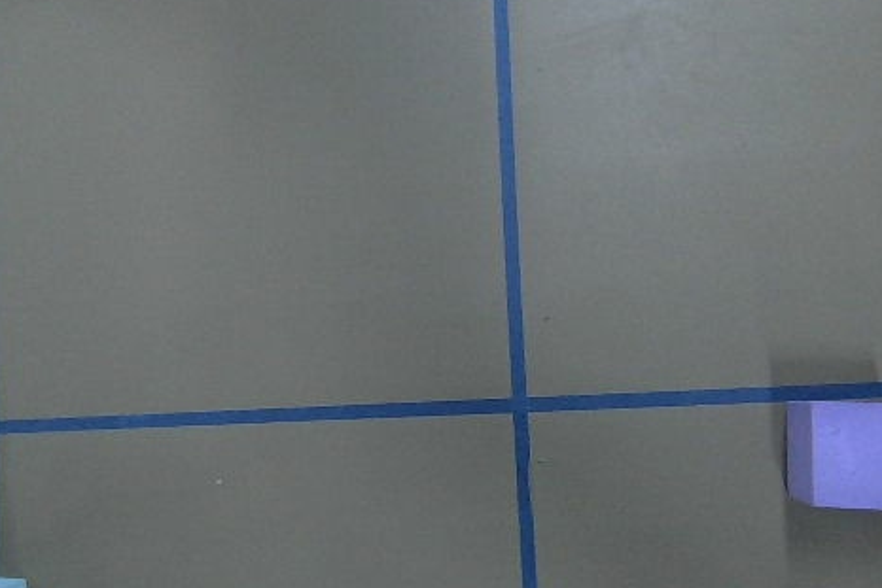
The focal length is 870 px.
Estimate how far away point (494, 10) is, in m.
0.610
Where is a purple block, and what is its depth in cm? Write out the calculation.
Location: (856, 456)
Opposite edges: (858, 403), (858, 507)
Apparent size = 507 − 403 = 104 px
True size ≈ 5.8 cm
Depth = focal length × true size ÷ apparent size = 870 × 5.8 ÷ 104 = 48.5 cm
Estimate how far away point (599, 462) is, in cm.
57.2
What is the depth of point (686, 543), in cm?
55.9
